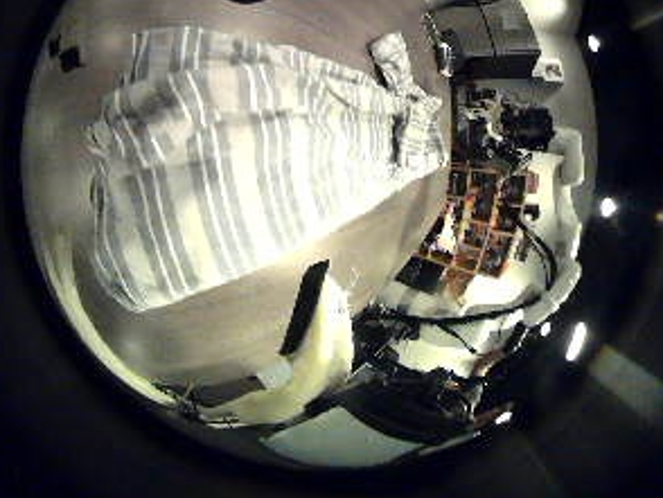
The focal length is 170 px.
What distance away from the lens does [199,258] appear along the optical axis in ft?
0.433

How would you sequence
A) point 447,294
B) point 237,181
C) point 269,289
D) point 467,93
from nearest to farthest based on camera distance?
point 237,181
point 269,289
point 467,93
point 447,294

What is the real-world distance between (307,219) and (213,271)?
0.114 meters

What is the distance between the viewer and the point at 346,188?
0.226 m

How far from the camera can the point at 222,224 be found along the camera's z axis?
0.139 metres

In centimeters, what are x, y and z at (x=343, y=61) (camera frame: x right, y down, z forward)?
(1.9, -24.9, 13.5)

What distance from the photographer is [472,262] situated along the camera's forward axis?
233.7 cm

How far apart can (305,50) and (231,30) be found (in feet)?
0.310

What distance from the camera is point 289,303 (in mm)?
279

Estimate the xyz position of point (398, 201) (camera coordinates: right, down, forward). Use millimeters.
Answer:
(161, -103, 391)

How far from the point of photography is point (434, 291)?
2.739m

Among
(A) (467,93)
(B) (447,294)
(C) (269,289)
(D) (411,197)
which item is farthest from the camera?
(B) (447,294)

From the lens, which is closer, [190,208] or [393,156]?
[190,208]

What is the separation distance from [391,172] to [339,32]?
0.267 metres

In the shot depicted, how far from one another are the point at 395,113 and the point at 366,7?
24.3 centimetres

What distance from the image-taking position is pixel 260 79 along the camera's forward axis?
2.96 inches

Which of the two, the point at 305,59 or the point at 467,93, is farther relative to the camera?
the point at 467,93

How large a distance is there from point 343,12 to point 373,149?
24.5 cm

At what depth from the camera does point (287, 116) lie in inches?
4.79

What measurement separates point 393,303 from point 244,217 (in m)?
0.587

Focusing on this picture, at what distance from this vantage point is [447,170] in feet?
2.324

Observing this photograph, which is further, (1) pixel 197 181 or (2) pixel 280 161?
(2) pixel 280 161

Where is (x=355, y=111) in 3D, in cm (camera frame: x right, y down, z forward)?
(3.4, -17.6, 17.3)
